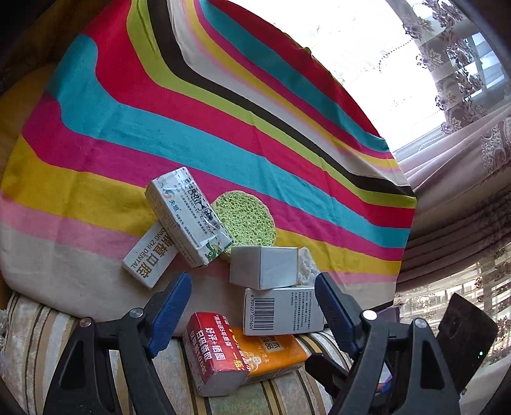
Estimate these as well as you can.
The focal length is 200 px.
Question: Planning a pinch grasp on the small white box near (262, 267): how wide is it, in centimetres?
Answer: Close to 3.2 centimetres.

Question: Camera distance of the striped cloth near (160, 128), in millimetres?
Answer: It's 191 millimetres away.

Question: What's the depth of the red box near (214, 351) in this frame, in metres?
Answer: About 0.101 metres from the camera.

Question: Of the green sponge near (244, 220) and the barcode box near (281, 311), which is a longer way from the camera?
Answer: I think the green sponge.

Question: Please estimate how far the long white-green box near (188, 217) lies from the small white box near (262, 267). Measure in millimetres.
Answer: About 63 millimetres, straight-line.

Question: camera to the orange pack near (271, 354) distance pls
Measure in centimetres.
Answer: About 13.4 centimetres from the camera.

